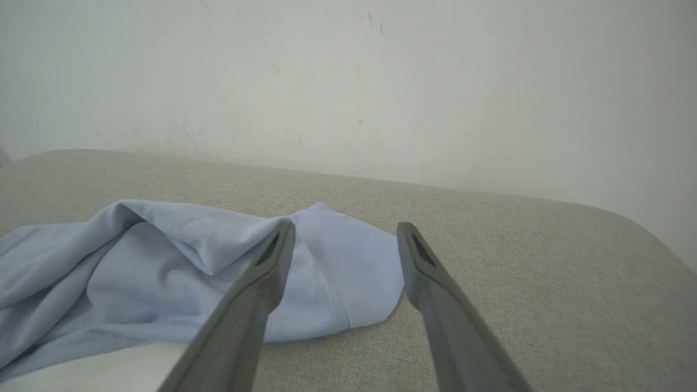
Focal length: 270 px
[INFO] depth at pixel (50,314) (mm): 169
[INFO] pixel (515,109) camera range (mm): 442
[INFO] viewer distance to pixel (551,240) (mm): 304
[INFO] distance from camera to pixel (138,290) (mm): 180
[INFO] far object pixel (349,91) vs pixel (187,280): pixel (349,91)
